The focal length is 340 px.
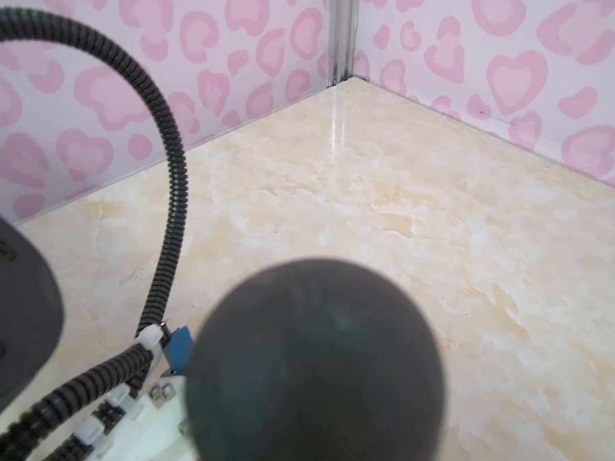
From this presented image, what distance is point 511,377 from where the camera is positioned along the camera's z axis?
0.234 meters

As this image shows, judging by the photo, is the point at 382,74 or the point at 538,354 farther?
the point at 382,74

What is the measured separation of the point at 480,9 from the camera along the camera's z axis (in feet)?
1.443

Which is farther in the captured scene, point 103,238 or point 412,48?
point 412,48

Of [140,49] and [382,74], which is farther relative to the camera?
[382,74]

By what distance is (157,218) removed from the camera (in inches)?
13.95

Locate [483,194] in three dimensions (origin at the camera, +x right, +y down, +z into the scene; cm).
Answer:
(19.6, -3.7, 37.1)

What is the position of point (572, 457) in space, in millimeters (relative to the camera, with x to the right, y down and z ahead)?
(165, 133, 200)

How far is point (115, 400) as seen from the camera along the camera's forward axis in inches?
5.25

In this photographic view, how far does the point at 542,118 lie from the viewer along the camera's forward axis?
43.5 centimetres

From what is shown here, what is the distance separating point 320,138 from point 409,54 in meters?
0.219

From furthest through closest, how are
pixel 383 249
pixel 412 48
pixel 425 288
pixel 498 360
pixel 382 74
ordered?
pixel 382 74 > pixel 412 48 > pixel 383 249 > pixel 425 288 > pixel 498 360

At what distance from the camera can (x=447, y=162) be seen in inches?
16.27

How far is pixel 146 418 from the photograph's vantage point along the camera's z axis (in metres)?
0.143

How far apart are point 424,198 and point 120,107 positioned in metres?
0.392

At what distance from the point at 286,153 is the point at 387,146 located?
0.132m

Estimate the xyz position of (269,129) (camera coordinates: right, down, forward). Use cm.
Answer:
(-5.3, -13.0, 47.2)

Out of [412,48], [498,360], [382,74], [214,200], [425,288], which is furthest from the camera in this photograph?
[382,74]

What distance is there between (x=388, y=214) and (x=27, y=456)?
1.033 ft

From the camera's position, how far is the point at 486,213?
351 mm

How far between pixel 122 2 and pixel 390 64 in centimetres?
39.2

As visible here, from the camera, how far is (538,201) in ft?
1.190

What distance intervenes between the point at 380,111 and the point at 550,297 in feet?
1.076
